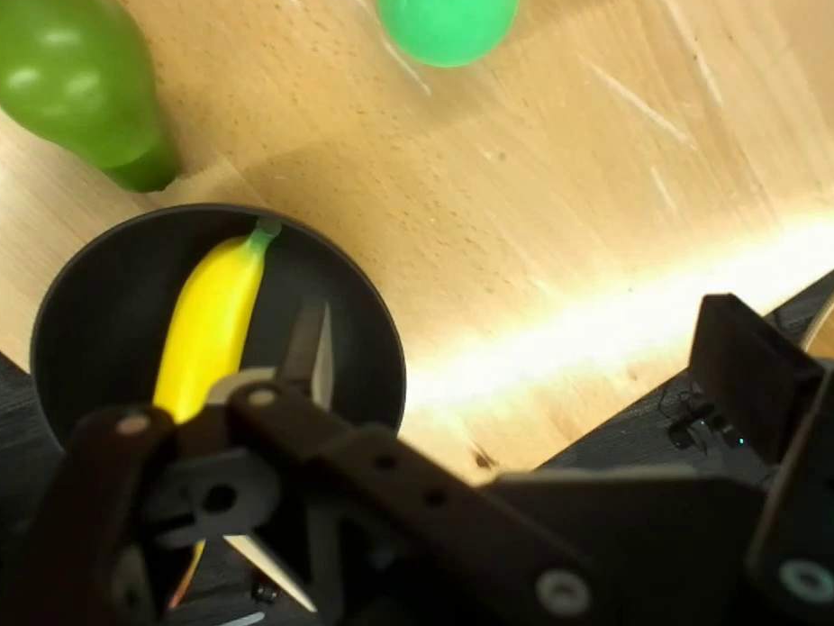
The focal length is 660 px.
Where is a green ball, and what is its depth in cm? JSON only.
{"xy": [448, 14], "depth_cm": 27.5}
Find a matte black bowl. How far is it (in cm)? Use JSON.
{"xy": [108, 303], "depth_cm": 34.4}
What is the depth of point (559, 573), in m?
0.07
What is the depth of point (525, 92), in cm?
33.2
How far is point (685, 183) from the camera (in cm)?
34.9
